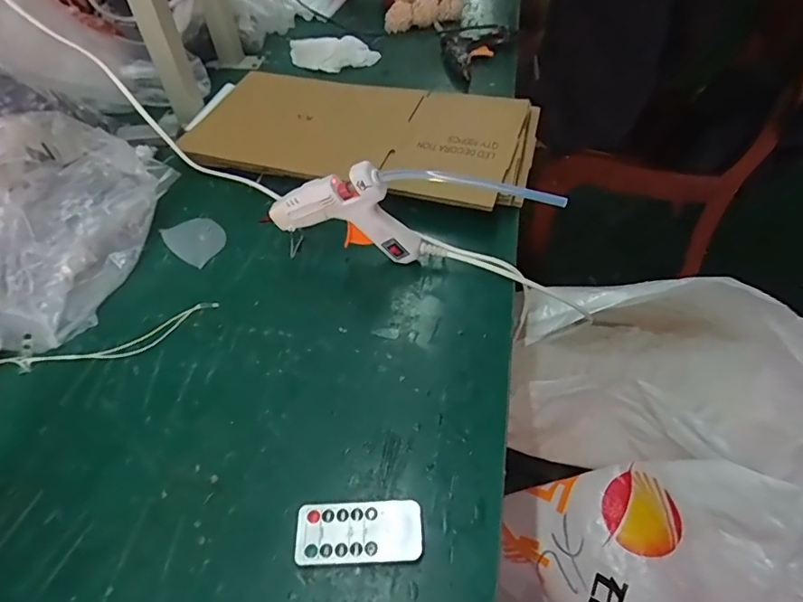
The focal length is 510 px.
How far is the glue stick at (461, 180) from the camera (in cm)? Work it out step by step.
Opposite edges: (378, 172), (568, 199)
True size across the view ≈ 16.0 cm
Size in the image = sqrt((568 - 378)^2 + (199 - 172)^2) = 192 px
Depth = focal length * true size / size in the image = 510 * 16.0 / 192 = 42.5 cm
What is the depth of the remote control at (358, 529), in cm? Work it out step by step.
Opposite edges: (295, 536), (422, 530)
True size across the view ≈ 8.7 cm
Size in the image = sqrt((422 - 295)^2 + (536 - 530)^2) = 127 px
Depth = focal length * true size / size in the image = 510 * 8.7 / 127 = 34.9 cm
